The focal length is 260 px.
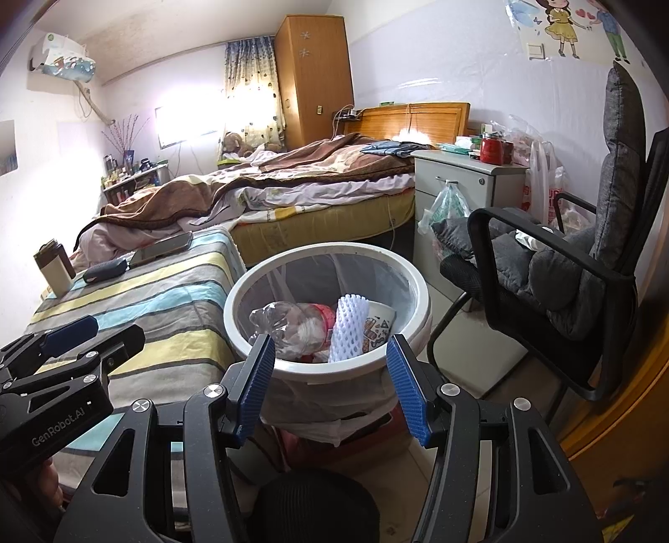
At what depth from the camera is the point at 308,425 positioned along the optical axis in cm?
25.4

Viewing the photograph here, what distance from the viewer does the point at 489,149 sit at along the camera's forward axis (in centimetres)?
63.6

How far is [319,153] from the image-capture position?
5.494 feet

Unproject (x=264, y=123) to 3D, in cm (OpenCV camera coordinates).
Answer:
(-71.9, -175.0, 249.0)

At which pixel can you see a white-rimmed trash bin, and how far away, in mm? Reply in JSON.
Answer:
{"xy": [228, 311], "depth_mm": 278}

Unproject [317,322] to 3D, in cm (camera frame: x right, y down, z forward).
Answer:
(-1.1, 4.8, 27.2)

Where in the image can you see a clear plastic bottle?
[292,326]

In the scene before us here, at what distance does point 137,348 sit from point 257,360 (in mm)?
96

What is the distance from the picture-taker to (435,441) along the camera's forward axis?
6.2 cm

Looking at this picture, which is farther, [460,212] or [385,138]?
[385,138]

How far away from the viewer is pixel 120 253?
791 mm

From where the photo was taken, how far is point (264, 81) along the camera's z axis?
2199 mm

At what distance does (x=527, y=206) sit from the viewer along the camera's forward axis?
72.7cm

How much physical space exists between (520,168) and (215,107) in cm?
291.0

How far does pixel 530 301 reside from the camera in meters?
0.347

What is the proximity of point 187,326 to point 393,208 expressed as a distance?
935 mm

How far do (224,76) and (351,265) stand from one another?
2.966m

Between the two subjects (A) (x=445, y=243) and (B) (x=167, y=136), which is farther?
(B) (x=167, y=136)

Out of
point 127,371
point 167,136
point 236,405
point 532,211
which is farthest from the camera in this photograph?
point 167,136

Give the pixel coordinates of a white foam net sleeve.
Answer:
[348,329]

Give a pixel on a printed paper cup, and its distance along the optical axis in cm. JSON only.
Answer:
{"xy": [379, 325], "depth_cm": 32.3}
